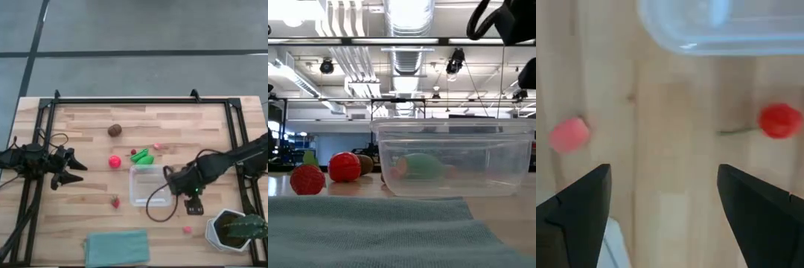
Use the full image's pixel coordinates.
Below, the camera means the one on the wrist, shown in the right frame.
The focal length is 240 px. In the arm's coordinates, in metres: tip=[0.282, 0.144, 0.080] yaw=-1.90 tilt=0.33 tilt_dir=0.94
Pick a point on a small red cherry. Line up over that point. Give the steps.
Small red cherry: at (780, 121)
Spot straight below the gripper: (697, 130)
Error right in the image ≈ 0.057 m
Error up in the image ≈ 0.012 m
Image right, in the arm's axes = (cos(yaw), sin(yaw)) = (cos(-1.90), sin(-1.90)) = (-0.323, -0.946)
Image up, in the arm's axes = (-sin(yaw), cos(yaw)) = (0.946, -0.323)
Move = error right × image right + error up × image up = 0.057 × (-0.323, -0.946) + 0.012 × (0.946, -0.323) = (-0.007, -0.058) m
Target = tip + move = (0.282, 0.144) + (-0.007, -0.058) = (0.275, 0.086) m
Distance to move = √((-0.007)² + (-0.058)²) = 0.058 m
Lined up already (within 0.02 m)? 0.058 ≥ 0.02, so no
